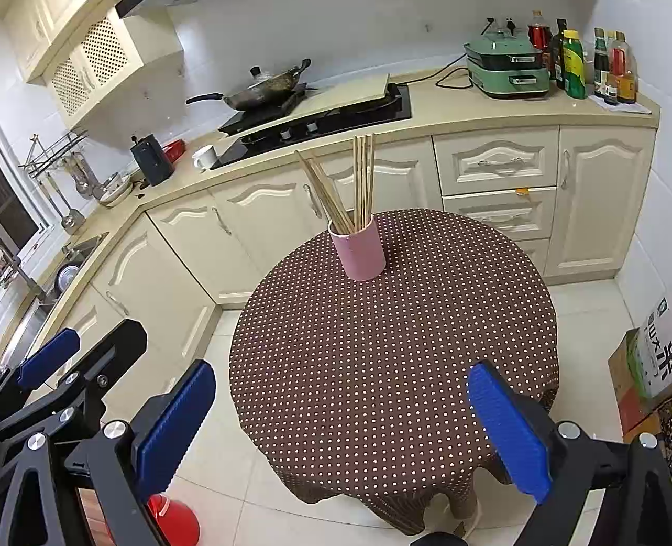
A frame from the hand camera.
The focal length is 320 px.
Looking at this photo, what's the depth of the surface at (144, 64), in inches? It's 38.3 in away.
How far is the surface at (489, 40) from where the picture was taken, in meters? About 0.744 m from the camera.
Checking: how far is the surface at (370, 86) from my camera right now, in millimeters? Estimated at 991 mm.
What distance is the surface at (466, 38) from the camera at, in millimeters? About 988 mm from the camera.
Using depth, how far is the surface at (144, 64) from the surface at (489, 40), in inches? I get 52.3 in.
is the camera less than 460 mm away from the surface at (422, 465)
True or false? true
